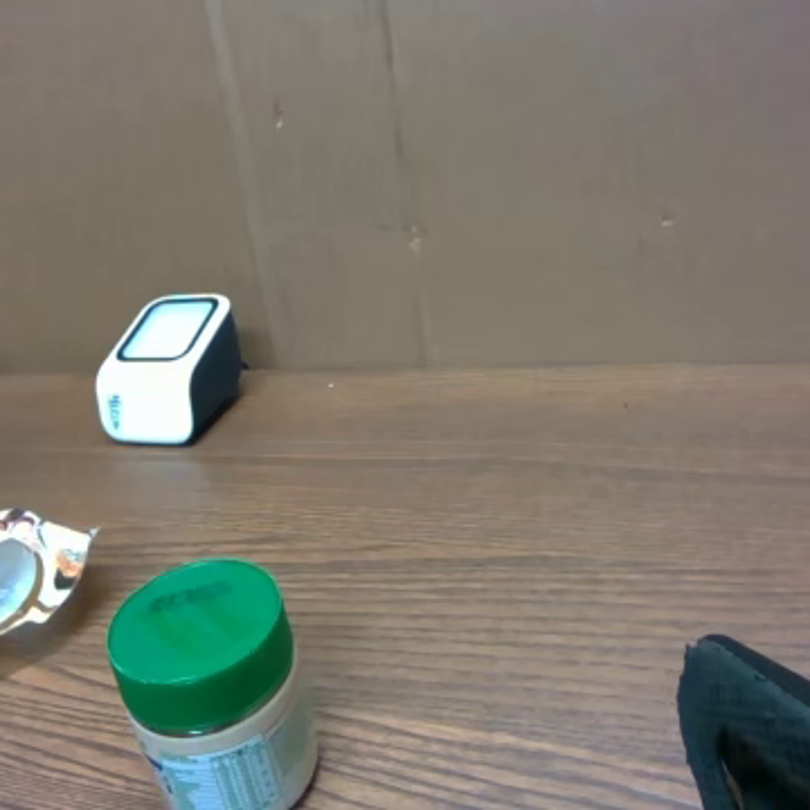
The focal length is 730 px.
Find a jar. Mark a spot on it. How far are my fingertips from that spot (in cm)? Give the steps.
Where the fingertips would meet: pixel (331, 669), depth ≈ 9.5 cm
Jar: pixel (201, 642), depth ≈ 25.5 cm
Forward = object depth − fingertip depth = 25.5 − 9.5 = 16.0 cm
Right of the fingertips ≈ -4.6 cm
Down from the fingertips ≈ 4.9 cm
Straight-line distance = √(forward² + right² + down²) = √(16.0² + (-4.6)² + 4.9²) = 17.4 cm
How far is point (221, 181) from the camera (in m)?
0.641
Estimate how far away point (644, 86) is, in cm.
50.4
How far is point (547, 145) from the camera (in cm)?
54.1
